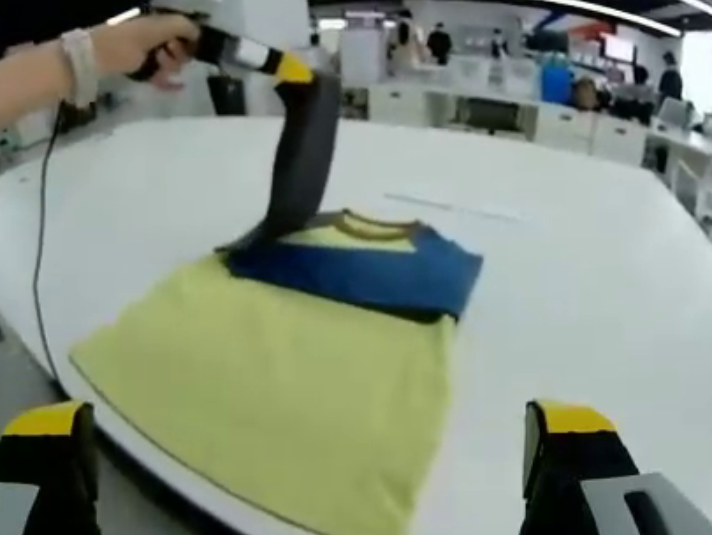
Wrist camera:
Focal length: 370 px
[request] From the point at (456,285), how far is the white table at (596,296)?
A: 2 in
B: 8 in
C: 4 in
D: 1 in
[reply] B
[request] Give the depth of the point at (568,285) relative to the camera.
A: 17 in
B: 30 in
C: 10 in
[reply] A
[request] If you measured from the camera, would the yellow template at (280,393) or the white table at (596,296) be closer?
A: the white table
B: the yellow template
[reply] B
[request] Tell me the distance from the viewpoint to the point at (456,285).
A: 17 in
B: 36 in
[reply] A
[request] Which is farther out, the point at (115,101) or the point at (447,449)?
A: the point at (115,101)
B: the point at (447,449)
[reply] A
